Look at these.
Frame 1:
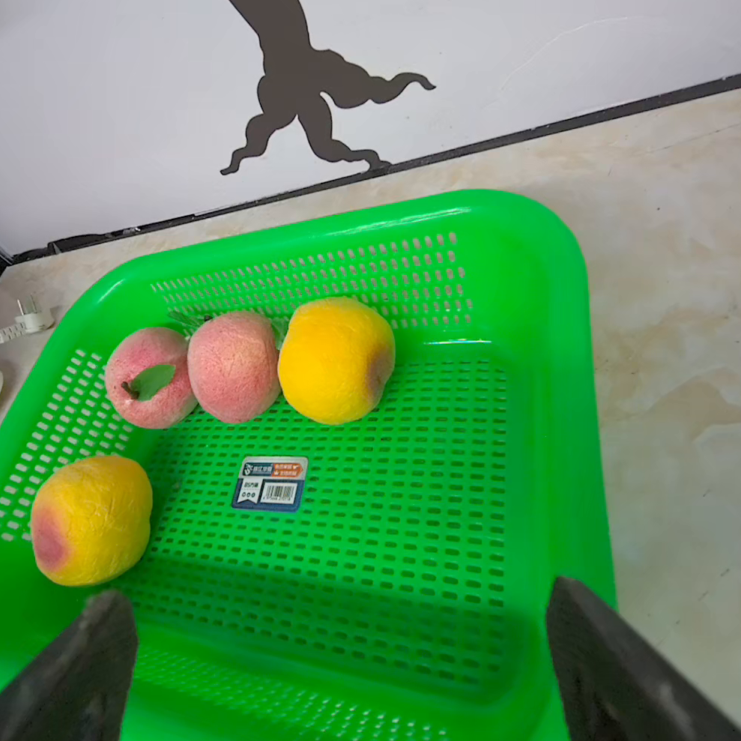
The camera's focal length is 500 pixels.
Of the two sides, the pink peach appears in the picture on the left.
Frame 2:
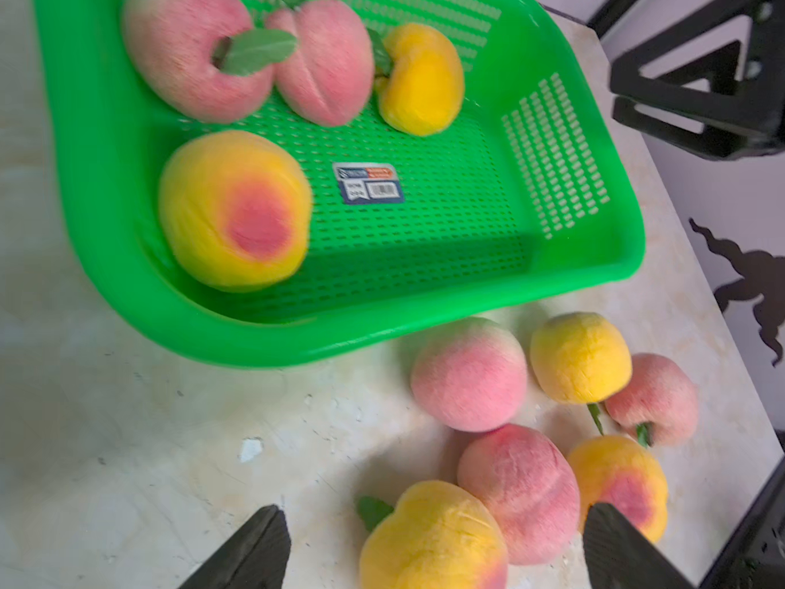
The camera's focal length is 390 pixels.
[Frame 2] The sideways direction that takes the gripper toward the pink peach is right.
